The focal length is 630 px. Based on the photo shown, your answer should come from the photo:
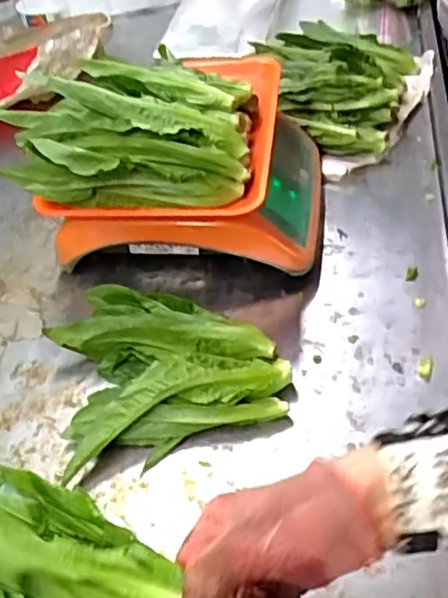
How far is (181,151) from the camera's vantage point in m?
0.57

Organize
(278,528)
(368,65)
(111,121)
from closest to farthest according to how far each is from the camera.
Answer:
(278,528) < (111,121) < (368,65)

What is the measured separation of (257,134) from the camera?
26.35 inches

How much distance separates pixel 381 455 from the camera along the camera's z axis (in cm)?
34.8

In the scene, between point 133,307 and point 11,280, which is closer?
point 133,307

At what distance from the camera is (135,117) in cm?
56.7

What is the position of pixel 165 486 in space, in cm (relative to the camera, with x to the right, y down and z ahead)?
(-5.1, 16.1, 53.8)

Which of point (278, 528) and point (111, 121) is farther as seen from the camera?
point (111, 121)

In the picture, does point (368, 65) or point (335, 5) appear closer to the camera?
point (368, 65)

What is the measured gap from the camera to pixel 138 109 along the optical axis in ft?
1.86

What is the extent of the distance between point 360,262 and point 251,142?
0.17 m

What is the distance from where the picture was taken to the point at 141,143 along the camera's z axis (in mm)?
574

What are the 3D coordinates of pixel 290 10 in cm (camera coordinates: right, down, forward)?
(12.1, -52.4, 114.1)

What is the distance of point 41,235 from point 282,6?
669 mm

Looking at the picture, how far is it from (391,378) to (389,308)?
0.277ft

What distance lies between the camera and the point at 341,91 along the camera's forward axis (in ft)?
2.64

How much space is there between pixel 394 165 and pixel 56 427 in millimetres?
514

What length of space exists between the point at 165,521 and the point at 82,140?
34.9 centimetres

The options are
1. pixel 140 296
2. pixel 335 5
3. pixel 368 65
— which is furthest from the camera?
pixel 335 5

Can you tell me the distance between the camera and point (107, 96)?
1.863 feet

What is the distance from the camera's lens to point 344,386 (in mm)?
586

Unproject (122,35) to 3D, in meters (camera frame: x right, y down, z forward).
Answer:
(-0.187, -0.485, 1.151)

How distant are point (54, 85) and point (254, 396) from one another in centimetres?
33.7
